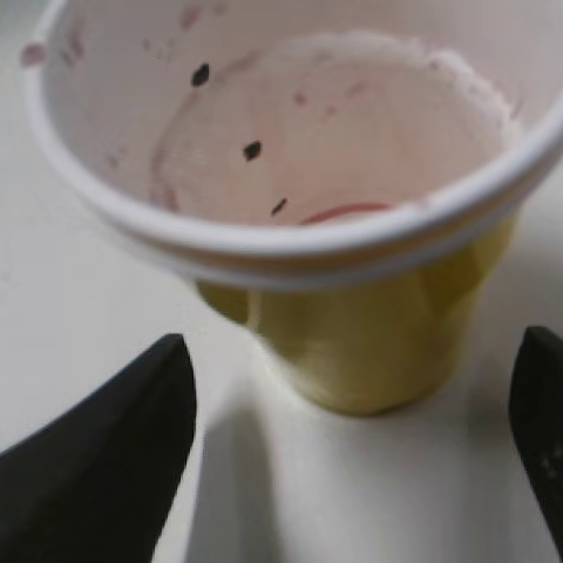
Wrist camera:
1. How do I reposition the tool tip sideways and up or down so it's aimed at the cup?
Move 0.5 cm to the left and 4.1 cm up to align with the cup.
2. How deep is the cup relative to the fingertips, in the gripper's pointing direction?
Still 2.3 cm.
